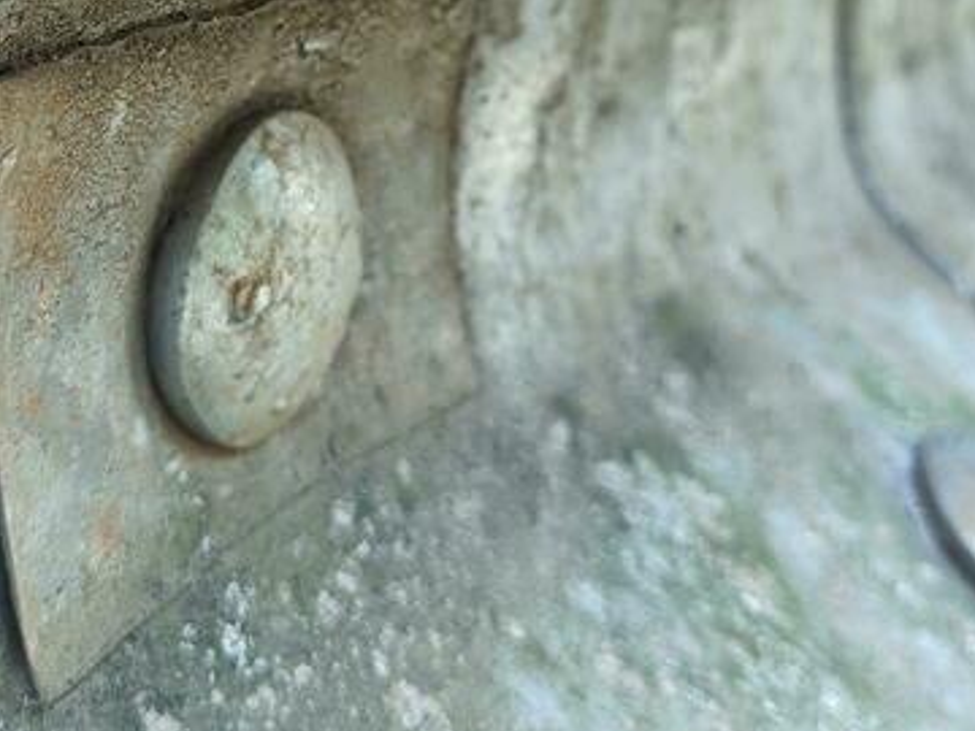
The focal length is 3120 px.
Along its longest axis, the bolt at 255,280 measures 31 millimetres.
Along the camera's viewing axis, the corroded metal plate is 268 millimetres out.
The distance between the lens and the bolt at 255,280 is 279 millimetres.
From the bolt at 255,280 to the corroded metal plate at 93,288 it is 18 millimetres.
